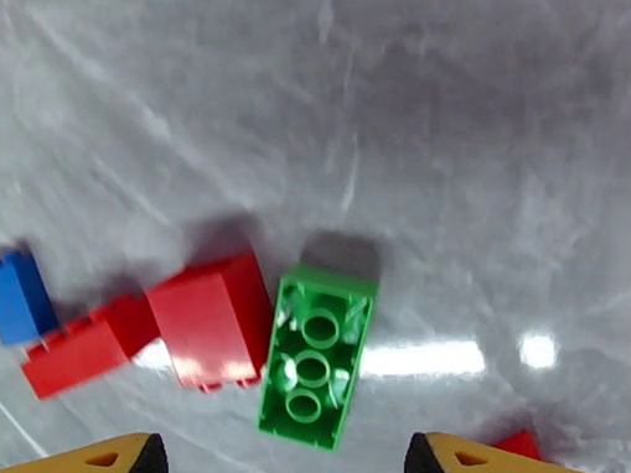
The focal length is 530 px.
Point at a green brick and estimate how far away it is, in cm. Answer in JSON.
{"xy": [315, 354], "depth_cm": 17.3}
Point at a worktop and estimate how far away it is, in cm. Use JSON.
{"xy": [516, 67], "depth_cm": 16.1}
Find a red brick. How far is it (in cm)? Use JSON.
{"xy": [212, 321], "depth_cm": 17.1}
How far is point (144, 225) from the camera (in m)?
0.209
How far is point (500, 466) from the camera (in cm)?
7.2
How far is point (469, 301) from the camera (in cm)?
17.7
